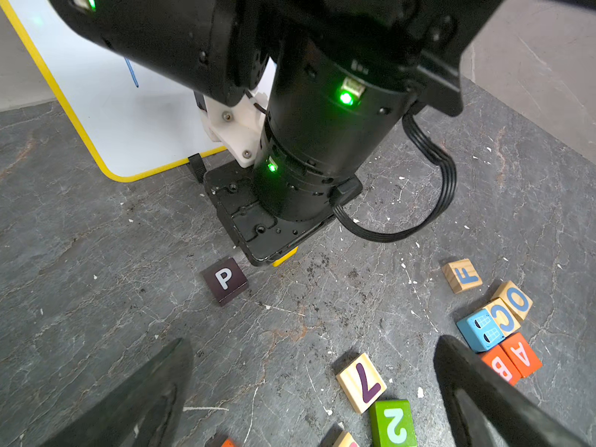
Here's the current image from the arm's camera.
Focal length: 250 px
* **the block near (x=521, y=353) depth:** 23.2 centimeters
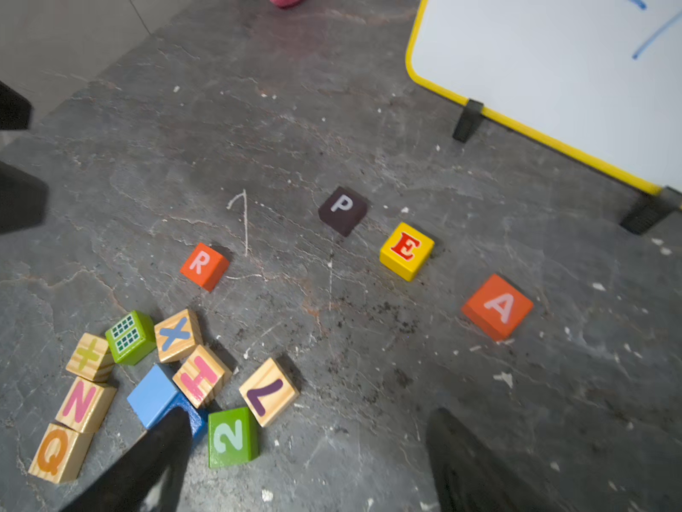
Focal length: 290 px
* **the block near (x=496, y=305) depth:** 20.0 centimeters
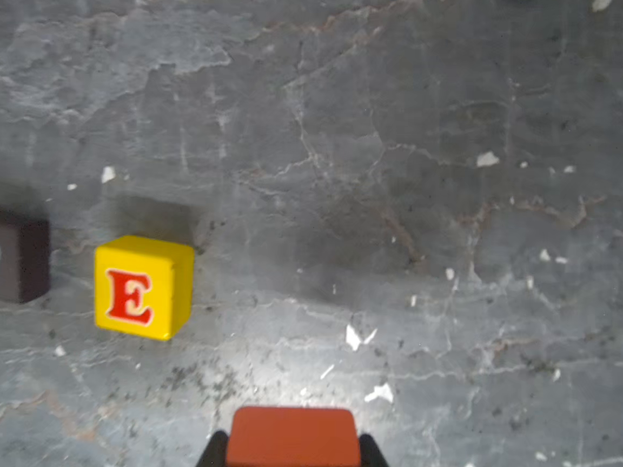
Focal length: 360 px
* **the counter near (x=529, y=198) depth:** 12.6 centimeters
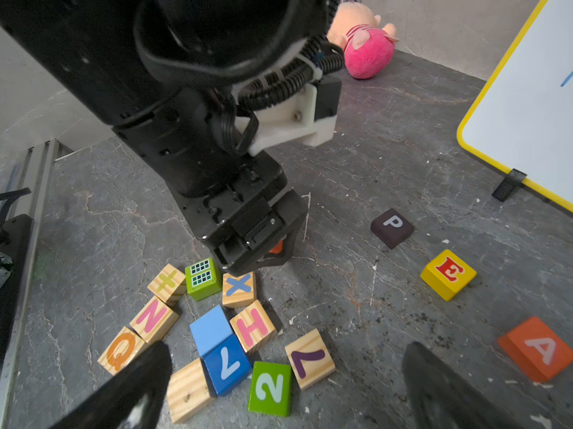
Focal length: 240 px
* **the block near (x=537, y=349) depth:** 16.7 centimeters
